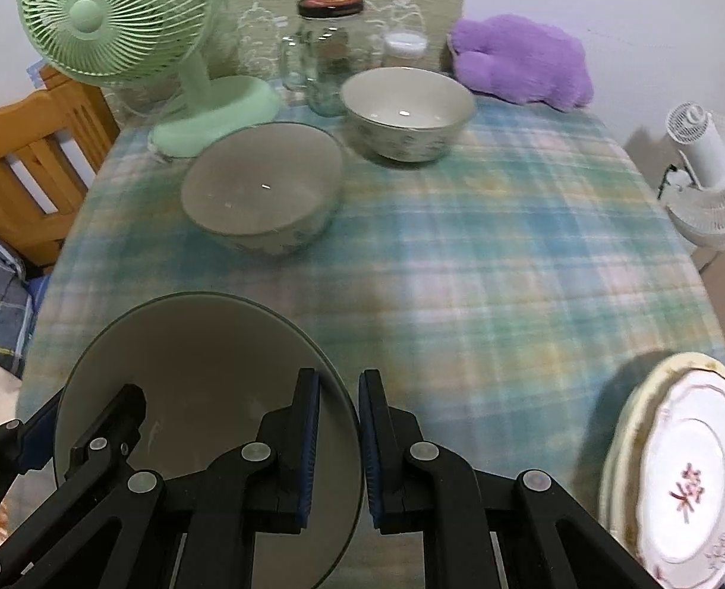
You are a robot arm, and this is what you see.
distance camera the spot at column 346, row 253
around 0.294 metres
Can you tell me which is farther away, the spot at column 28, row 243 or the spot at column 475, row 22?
the spot at column 28, row 243
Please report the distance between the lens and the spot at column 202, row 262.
around 0.289 metres
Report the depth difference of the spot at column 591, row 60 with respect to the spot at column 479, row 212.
around 0.121 metres
